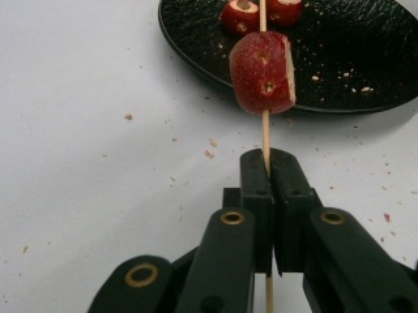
What's the camera's distance to the black plate @ (365, 67)? Use a full sentence.
The depth of the black plate @ (365, 67) is 19.6 cm.
From where this photo was taken, how far away is the spot at pixel (191, 81)? Use a full sentence.
From the viewpoint of this photo, the spot at pixel (191, 81) is 19.6 cm away.
depth of the spot at pixel (260, 97)
Use a full sentence.
The distance from the camera to the spot at pixel (260, 97) is 8.8 cm.
